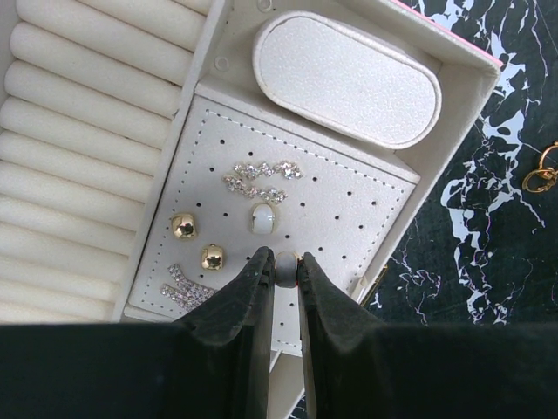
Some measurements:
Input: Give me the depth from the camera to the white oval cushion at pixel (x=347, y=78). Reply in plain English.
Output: Looks like 13.1 centimetres.
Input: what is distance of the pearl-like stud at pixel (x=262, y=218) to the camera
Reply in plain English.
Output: Roughly 15.9 centimetres from the viewpoint.
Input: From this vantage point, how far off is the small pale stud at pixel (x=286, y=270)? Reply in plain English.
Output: Its depth is about 13.7 centimetres.
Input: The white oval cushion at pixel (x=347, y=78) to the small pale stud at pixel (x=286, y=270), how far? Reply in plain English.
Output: Looks like 7.1 centimetres.
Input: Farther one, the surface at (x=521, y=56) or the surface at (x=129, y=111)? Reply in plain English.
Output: It's the surface at (x=521, y=56).
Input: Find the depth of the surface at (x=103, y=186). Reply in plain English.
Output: Looks like 15.9 centimetres.
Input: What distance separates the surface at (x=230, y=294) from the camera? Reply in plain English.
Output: Roughly 9.6 centimetres from the viewpoint.
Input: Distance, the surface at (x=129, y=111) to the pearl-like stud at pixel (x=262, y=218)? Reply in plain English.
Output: Looks like 6.7 centimetres.
